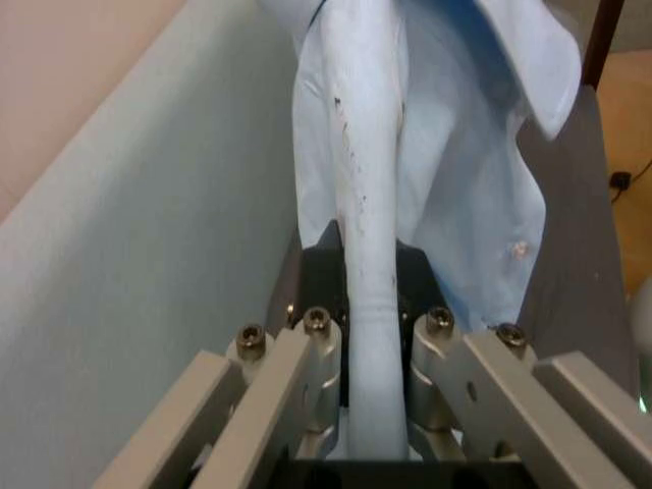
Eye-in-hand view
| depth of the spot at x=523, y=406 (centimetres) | 6.5 |
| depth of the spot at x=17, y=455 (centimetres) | 32.6 |
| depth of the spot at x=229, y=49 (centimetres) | 58.7 |
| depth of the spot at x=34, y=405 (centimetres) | 33.6 |
